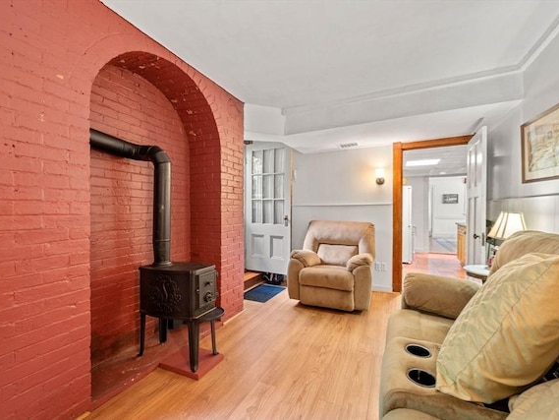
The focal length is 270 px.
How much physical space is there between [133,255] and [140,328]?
581mm

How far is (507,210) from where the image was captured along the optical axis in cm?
246

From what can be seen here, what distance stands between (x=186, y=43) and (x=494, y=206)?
3.33 meters

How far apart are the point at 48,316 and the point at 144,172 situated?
1285 mm

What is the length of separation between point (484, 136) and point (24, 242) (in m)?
3.62

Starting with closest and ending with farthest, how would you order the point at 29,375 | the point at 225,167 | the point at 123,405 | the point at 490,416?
the point at 490,416 < the point at 29,375 < the point at 123,405 < the point at 225,167

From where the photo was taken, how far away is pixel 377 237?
3.86 metres

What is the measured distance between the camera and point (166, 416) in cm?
155

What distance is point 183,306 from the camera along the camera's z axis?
192 centimetres

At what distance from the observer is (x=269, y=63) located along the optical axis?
227 cm

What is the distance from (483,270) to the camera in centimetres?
223

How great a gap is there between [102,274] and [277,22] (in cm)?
217

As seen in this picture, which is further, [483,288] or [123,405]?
[123,405]

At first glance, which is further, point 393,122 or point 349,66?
point 393,122

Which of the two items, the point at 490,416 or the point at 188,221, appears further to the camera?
the point at 188,221

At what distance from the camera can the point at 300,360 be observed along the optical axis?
2074 mm

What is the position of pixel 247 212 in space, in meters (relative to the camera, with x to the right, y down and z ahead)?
(-0.55, 0.05, 4.59)

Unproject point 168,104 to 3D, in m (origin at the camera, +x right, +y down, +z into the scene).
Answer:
(-1.05, -1.00, 2.55)

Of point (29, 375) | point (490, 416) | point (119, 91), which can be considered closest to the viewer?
point (490, 416)

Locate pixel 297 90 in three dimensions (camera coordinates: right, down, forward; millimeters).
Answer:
(188, -1253, 2766)

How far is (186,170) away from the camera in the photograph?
9.08 feet

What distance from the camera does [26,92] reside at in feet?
4.30

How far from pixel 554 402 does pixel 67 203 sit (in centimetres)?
206
